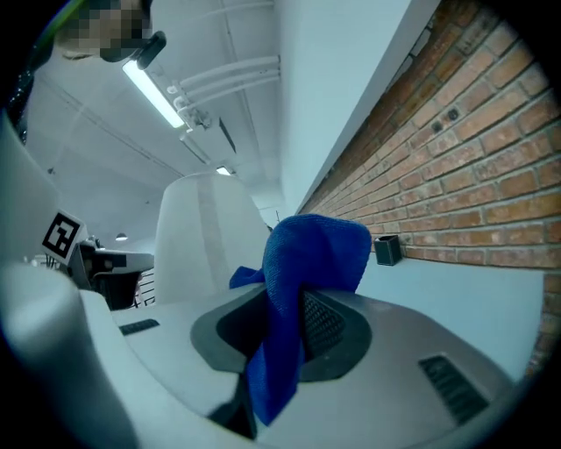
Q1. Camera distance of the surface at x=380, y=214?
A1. Around 63 centimetres.

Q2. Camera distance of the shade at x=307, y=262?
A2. Around 10 centimetres.

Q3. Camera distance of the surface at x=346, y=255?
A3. Around 10 centimetres.

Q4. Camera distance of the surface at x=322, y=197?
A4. Around 147 centimetres.

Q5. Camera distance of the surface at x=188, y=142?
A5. Around 176 centimetres.

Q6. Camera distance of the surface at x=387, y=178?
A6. Around 52 centimetres.

